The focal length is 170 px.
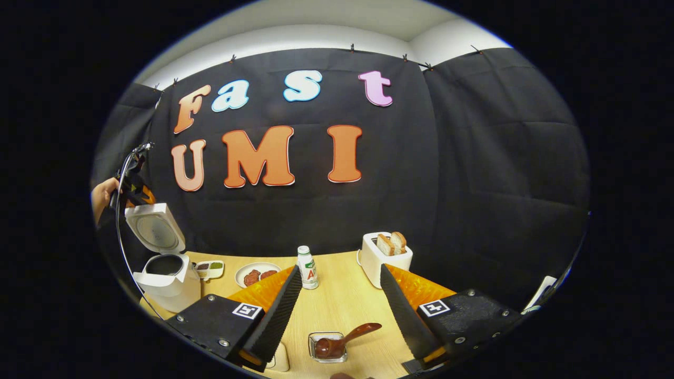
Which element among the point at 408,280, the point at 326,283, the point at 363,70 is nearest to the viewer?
the point at 408,280

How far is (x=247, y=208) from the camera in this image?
2.373 feet

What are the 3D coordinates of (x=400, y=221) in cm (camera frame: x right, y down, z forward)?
(33.5, 17.1, 85.6)

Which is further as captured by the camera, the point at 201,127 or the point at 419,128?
the point at 419,128

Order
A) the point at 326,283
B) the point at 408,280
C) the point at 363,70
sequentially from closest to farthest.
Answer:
the point at 408,280, the point at 326,283, the point at 363,70

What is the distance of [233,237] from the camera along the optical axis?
2.430 feet

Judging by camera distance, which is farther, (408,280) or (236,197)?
(236,197)

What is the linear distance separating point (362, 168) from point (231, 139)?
63.6 cm

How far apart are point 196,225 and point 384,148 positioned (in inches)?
43.38

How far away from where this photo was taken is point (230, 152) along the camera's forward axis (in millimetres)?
642

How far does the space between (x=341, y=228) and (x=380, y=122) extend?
0.618 meters

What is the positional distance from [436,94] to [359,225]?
97.3 cm

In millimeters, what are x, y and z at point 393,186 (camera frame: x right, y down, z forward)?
(277, -38, 813)

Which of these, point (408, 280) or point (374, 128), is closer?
point (408, 280)

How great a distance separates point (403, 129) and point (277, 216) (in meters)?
0.788

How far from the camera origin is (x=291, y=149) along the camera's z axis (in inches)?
27.43

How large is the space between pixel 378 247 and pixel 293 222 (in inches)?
16.80

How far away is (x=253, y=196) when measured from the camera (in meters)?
0.717

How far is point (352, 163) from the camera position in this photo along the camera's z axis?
0.756 meters

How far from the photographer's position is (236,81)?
53.8 centimetres

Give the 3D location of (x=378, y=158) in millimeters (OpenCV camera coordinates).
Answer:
(193, -189, 771)

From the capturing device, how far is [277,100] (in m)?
0.627

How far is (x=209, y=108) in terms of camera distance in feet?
1.801
